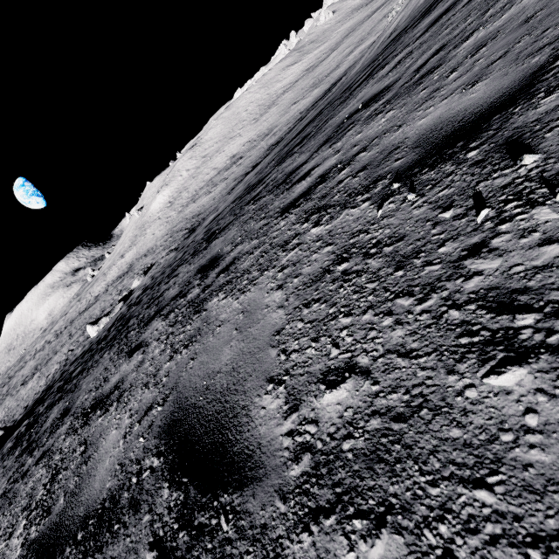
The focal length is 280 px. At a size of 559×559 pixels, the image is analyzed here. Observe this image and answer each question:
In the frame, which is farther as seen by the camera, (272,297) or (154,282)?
(154,282)

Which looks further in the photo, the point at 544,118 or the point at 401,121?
the point at 401,121

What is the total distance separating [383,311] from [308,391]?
0.49 meters

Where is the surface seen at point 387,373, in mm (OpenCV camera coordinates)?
(396, 344, 1025)

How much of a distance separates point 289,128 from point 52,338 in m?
68.9

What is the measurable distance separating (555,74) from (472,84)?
0.84 metres

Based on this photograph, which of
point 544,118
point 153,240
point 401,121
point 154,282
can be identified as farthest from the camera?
point 153,240

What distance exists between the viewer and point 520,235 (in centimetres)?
102

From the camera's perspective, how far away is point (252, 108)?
62.8 m

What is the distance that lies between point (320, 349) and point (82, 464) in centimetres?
294

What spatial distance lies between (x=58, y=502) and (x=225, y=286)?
2496 mm

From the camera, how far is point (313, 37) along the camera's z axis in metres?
71.6

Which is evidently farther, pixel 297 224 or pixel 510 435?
pixel 297 224

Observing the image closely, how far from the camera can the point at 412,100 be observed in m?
3.13

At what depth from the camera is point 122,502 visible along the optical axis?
1.73 meters

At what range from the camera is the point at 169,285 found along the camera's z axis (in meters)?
7.76

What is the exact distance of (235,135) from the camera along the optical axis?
58.9 m

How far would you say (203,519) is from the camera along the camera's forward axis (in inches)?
46.3

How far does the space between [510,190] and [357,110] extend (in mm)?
4926

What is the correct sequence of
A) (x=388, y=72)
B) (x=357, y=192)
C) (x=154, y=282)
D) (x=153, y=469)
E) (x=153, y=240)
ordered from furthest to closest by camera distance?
(x=153, y=240) → (x=154, y=282) → (x=388, y=72) → (x=357, y=192) → (x=153, y=469)

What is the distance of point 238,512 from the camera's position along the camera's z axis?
1.08 m

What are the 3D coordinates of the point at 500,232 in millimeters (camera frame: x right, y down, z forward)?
(863, -182, 1089)

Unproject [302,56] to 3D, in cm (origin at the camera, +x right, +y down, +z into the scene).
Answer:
(541, -5220, 6538)
